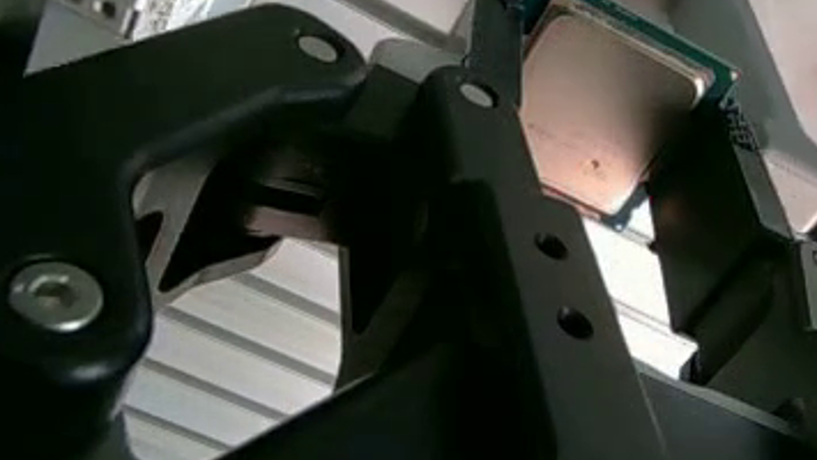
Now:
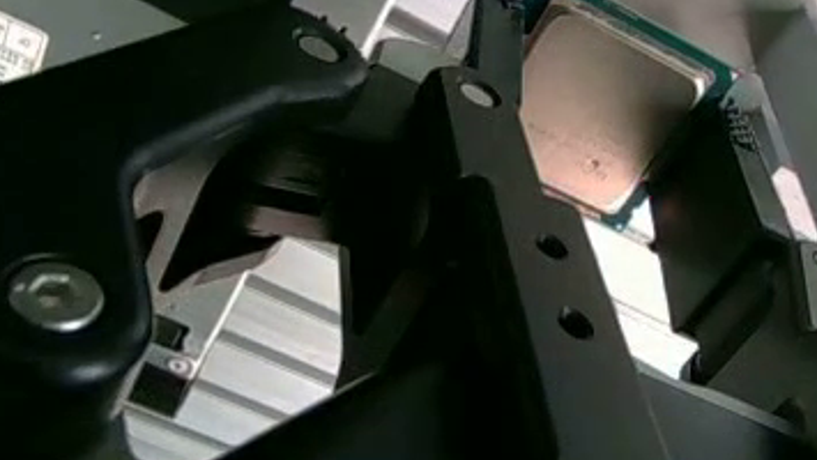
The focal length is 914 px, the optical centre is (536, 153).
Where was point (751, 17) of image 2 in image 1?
out of view
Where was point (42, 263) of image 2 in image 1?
on the gripper
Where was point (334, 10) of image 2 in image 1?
out of view
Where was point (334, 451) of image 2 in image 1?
on the gripper
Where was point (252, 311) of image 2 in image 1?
hidden
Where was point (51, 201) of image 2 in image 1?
on the gripper
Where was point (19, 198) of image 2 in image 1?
on the gripper
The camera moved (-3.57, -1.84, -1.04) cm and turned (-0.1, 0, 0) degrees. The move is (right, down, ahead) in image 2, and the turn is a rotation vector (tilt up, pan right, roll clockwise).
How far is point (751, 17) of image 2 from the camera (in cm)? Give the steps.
In image 1: out of view, so can't triangulate
Depth ≈ 35.1 cm
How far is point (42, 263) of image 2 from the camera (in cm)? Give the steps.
In image 1: it moves with the camera, so can't triangulate
Depth ≈ 6.7 cm
